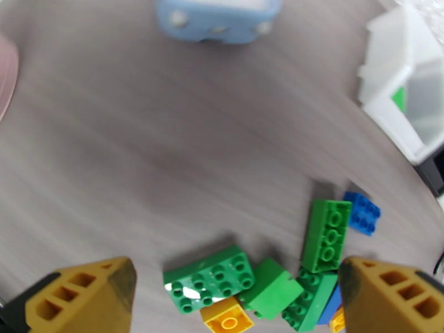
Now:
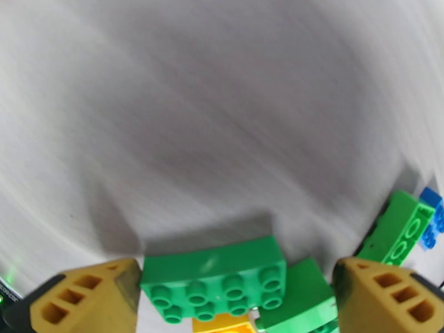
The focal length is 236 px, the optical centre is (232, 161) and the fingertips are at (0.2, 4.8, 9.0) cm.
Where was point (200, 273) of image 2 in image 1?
[198, 269]
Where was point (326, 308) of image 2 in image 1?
[286, 281]
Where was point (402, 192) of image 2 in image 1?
[319, 199]
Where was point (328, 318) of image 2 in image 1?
[293, 293]
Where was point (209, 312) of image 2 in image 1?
[209, 296]
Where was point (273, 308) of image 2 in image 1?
[249, 288]
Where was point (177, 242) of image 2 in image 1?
[181, 259]
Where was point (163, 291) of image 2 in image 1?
[178, 285]
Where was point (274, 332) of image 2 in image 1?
[255, 305]
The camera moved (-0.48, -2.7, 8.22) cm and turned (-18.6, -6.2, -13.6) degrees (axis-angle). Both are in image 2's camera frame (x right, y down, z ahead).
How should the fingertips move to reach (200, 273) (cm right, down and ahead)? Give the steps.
In image 1: (198, 269)
Lens distortion: small
Corrected for the turn = (198, 269) rotated by (18.6, 6.2, 13.6) degrees = (212, 179)
Shift in y = 179 - 273 = -94 px
Pixels from centre = 179 - 161 = 18 px
Depth = (focal length * move down - pixels from centre * move ahead) / shift = (236 * (-2.7) - 18 * 8.22) / (-94) = (-637.2 - 147.96) / (-94) = -785.16 / (-94) = 8.4 cm
Right of the camera ≈ -1.2 cm
Down from the camera ≈ 4.4 cm
From the fingertips = (right, down, depth) - fingertips = (-1.2, 4.4, 8.4) - (0.2, 4.8, 9.0) = (-1.4, -0.4, -0.6) cm
Between the fingers? yes
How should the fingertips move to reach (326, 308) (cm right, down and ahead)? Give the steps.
In image 1: (286, 281)
Lens distortion: too large to triangulate
Estimated depth ≈ 9.2 cm
Right of the camera ≈ 4.7 cm
Down from the camera ≈ 7.4 cm
From the fingertips = (right, down, depth) - fingertips = (4.7, 7.4, 9.2) - (0.2, 4.8, 9.0) = (4.5, 2.6, 0.2) cm
Between the fingers? no
